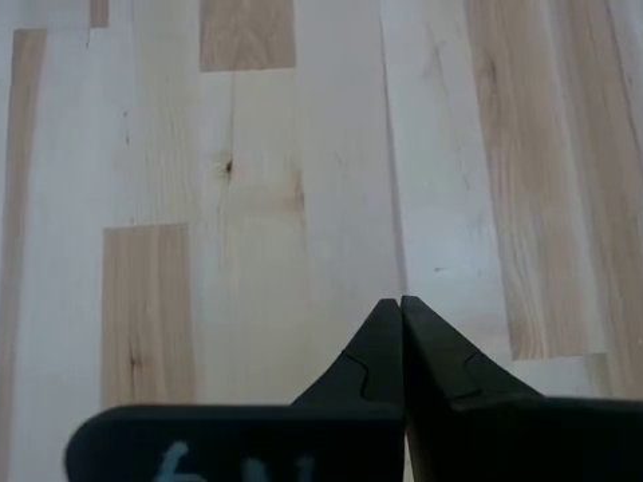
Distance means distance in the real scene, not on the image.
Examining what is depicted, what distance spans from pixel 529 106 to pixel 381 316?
0.548 feet

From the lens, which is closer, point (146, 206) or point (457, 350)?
point (457, 350)

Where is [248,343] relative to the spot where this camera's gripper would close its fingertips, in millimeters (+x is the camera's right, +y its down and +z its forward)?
(-51, 25, 82)

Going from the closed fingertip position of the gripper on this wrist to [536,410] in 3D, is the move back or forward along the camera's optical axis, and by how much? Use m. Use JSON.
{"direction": "back", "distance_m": 0.071}

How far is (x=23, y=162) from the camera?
208 mm

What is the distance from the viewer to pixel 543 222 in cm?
19.5

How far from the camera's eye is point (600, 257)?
0.628ft

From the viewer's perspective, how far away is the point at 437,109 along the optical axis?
207 millimetres

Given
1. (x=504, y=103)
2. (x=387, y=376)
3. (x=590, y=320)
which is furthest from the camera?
(x=504, y=103)

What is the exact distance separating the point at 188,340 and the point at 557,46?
0.751 feet

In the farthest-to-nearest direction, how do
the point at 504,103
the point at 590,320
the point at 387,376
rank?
1. the point at 504,103
2. the point at 590,320
3. the point at 387,376

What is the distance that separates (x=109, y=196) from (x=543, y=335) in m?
0.206

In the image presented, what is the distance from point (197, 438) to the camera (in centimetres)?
3.6

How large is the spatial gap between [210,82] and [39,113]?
0.080 m

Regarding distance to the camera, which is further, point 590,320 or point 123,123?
point 123,123

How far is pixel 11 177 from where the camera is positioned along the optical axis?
0.207 m

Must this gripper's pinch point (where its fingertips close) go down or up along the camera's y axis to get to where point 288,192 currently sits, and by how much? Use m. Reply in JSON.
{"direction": "up", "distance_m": 0.042}

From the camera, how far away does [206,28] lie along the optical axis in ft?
0.718

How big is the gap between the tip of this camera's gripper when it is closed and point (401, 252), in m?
0.090

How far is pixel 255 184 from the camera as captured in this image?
0.203m

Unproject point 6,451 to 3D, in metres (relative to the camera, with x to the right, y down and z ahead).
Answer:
(-0.128, 0.086, 0.185)

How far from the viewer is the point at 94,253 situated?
0.199 metres

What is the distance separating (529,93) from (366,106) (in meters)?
0.082

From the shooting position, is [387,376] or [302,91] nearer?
[387,376]

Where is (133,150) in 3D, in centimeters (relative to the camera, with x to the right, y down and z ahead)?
(-8.7, -4.2, 20.8)

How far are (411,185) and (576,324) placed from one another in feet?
0.321

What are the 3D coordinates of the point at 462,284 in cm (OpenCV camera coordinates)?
(6.4, 2.0, 19.1)
